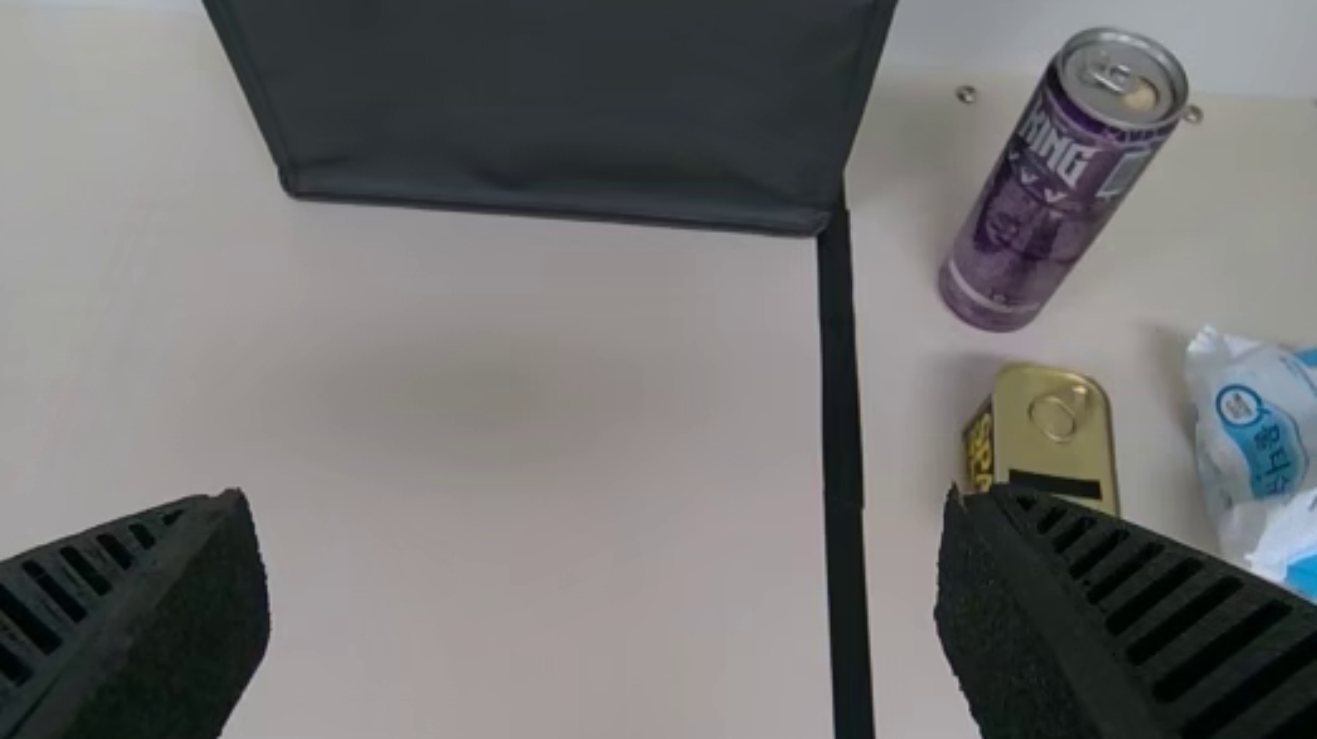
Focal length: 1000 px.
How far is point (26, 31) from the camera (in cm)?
56.0
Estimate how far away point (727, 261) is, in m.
0.526
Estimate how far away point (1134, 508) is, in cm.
48.4
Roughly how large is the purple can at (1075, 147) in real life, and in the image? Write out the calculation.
Real size ≈ 15.5 cm
Edges: (956, 314), (1152, 41)
Apparent size = √((1152 - 956)² + (314 - 41)²) = 336 px
